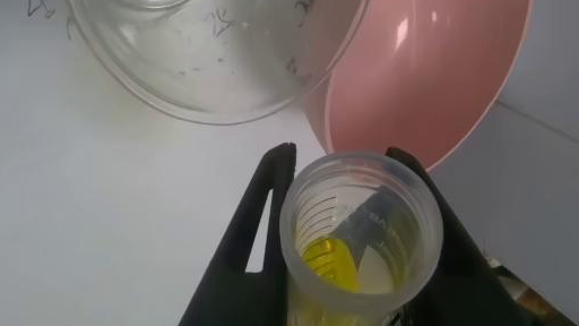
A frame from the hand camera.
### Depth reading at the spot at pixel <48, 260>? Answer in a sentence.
From the viewpoint of this photo, the spot at pixel <48, 260> is 8.9 inches away.

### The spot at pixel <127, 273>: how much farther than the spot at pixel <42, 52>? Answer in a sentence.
The spot at pixel <127, 273> sits deeper in the scene than the spot at pixel <42, 52>, by 3.8 inches.

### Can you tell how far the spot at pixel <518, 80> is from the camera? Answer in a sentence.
In camera coordinates, the spot at pixel <518, 80> has a depth of 13.3 inches.

